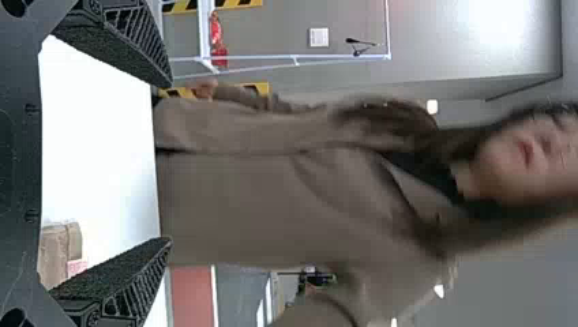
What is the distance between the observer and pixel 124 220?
0.440 metres

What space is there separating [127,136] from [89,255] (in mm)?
178

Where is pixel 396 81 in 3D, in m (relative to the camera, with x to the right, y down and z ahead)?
(0.707, -0.538, 1.948)

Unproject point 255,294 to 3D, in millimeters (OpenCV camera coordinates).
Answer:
(-573, 2270, 5028)

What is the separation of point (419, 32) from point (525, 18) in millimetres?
665

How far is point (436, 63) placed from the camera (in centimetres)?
192.0

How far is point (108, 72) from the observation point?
41.8 centimetres

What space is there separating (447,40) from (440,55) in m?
0.106

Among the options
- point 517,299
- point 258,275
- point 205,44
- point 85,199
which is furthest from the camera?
point 258,275

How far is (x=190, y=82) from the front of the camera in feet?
6.739

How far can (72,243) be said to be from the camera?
1.075 ft

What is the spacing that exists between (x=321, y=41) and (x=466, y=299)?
313.8 centimetres

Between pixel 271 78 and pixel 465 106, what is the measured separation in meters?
2.225

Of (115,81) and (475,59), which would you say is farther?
(475,59)

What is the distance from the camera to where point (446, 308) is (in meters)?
3.727

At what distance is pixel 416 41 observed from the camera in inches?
75.86

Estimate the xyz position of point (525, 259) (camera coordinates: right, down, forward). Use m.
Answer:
(1.843, 0.760, 2.278)

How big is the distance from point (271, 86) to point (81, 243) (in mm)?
1817

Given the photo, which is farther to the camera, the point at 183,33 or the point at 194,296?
the point at 194,296

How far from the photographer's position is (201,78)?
2.031 m

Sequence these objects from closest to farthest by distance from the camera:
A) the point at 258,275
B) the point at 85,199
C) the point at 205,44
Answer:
the point at 85,199 → the point at 205,44 → the point at 258,275

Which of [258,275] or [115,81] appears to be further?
[258,275]

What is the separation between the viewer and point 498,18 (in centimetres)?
188.6
